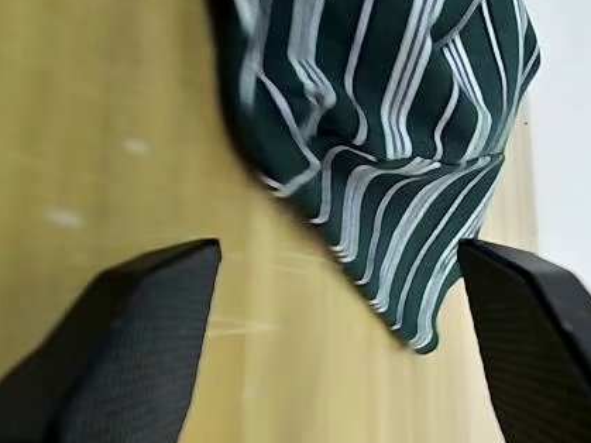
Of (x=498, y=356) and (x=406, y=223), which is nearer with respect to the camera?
(x=498, y=356)

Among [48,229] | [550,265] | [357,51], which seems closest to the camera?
[550,265]

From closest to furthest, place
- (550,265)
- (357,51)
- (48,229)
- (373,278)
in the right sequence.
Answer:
(550,265)
(48,229)
(357,51)
(373,278)

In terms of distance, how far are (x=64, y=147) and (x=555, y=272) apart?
0.357 ft

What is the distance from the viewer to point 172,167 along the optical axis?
0.423 feet

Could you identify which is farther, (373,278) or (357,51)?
(373,278)

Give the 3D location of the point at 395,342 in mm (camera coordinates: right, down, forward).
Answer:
(57, 69, 246)

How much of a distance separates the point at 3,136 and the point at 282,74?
0.289ft

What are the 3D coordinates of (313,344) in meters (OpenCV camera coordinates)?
(0.008, 0.053, 0.186)

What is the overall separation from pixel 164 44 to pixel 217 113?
0.026 meters

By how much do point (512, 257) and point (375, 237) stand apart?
0.146 metres

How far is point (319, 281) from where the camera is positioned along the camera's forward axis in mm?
191

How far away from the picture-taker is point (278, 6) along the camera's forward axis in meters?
0.143

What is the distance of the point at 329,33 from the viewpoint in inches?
6.23

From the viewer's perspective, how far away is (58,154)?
0.345ft

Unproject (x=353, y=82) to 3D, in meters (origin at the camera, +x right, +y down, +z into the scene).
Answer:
(0.024, -0.057, 0.174)

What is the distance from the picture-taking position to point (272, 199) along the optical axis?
16.6 centimetres

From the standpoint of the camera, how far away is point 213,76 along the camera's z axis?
0.139m

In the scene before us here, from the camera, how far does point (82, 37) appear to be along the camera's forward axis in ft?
0.363

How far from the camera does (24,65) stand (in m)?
0.102

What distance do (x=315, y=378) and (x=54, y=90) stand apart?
5.69 inches

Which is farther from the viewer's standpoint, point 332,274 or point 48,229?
point 332,274
